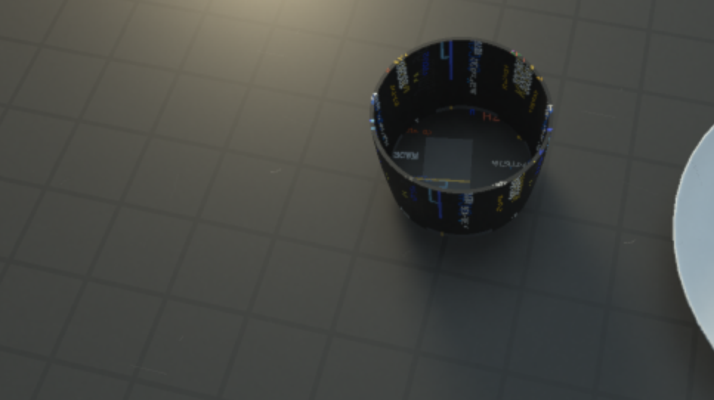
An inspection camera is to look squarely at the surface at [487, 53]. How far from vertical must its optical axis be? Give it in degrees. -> 88°
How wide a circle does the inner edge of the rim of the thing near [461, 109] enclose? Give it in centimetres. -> 11.5 cm
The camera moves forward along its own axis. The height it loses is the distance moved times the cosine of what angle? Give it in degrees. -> 27°
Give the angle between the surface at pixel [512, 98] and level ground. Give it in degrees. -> 84°
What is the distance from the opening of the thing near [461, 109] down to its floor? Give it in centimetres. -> 7.9 cm
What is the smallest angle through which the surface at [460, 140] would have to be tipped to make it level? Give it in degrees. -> 0°
